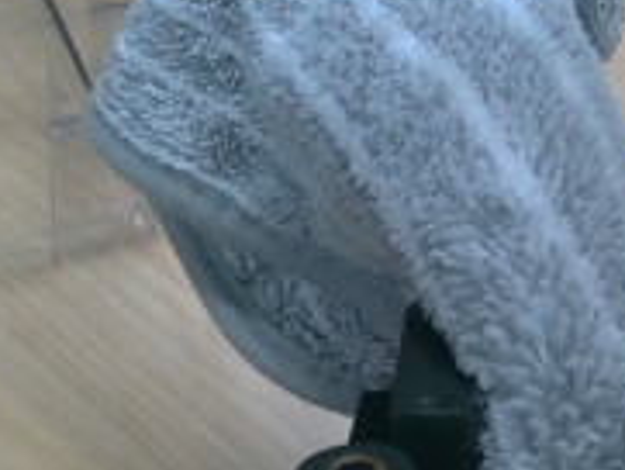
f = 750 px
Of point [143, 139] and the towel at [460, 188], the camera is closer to the towel at [460, 188].
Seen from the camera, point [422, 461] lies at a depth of 7.5cm.
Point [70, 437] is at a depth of 28.7cm.
